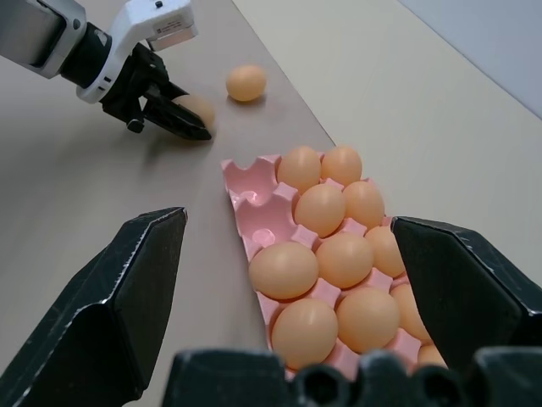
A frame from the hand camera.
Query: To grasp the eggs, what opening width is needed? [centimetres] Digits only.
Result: 4.6
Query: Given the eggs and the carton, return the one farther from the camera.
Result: carton
